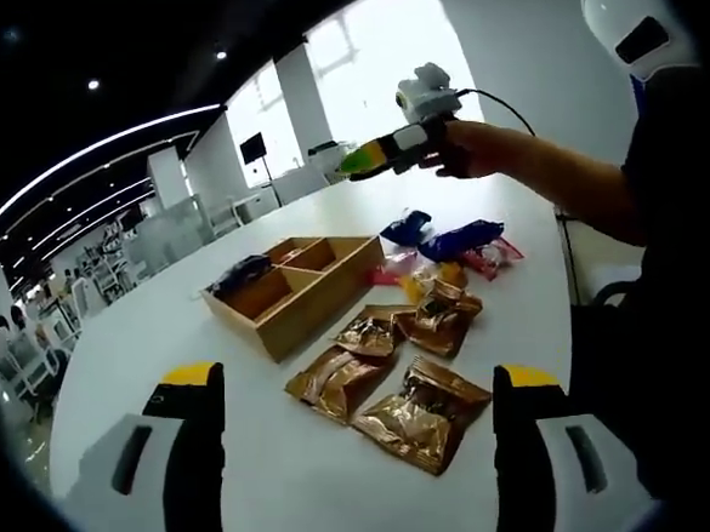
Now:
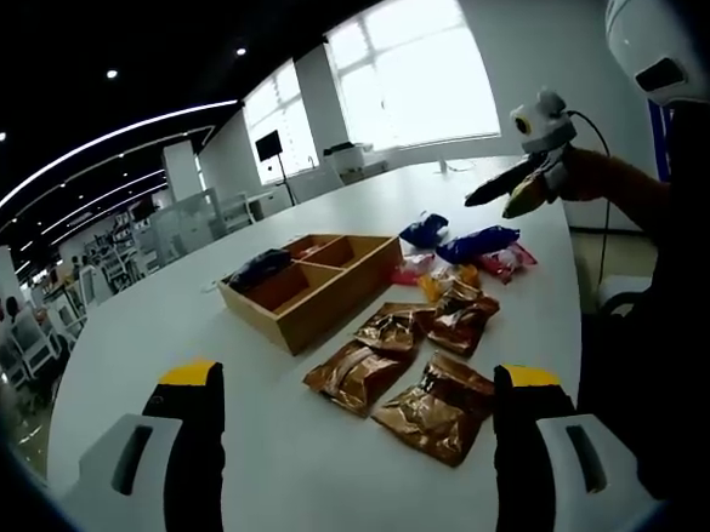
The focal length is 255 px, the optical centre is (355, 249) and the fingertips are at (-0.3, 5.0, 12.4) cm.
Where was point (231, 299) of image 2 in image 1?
[215, 308]
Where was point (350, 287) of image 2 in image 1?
[330, 291]
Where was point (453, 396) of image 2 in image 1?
[434, 403]
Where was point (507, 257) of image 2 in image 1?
[491, 252]
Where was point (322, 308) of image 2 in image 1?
[303, 313]
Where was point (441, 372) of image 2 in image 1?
[422, 378]
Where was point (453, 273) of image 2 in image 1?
[435, 271]
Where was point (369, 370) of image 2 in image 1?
[349, 376]
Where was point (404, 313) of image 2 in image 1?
[385, 315]
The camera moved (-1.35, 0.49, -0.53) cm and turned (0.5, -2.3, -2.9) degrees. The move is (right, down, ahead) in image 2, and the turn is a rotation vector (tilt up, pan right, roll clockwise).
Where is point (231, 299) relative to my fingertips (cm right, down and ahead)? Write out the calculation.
Same point in image 1: (215, 308)
Lens distortion: too large to triangulate
Depth by eye ≈ 32.9 cm
Right of the camera ≈ -17.7 cm
Down from the camera ≈ 7.2 cm
From the fingertips = (right, down, depth) − fingertips = (-17.7, 7.2, 32.9) − (-0.3, 5.0, 12.4) = (-17.4, 2.2, 20.5) cm
Between the fingers? no
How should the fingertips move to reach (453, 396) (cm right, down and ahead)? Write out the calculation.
Same point in image 1: (434, 403)
Lens distortion: significant, but it mostly cancels in the depth
Corrected for the turn = (434, 403) rotated by (-0.5, 2.3, 2.9) degrees = (438, 412)
Shift in y = 412 − 396 = 16 px
Pixels from centre = 412 − 249 = 163 px
Depth = (focal length × move down − pixels from centre × move ahead) / shift = (255 × 0.49 − 163 × (-0.53)) / 16 = (124.95 − (-86.39)) / 16 = 211.34 / 16 = 13.2 cm
Right of the camera ≈ 6.2 cm
Down from the camera ≈ 9.2 cm
From the fingertips = (right, down, depth) − fingertips = (6.2, 9.2, 13.2) − (-0.3, 5.0, 12.4) = (6.5, 4.2, 0.8) cm
Between the fingers? no
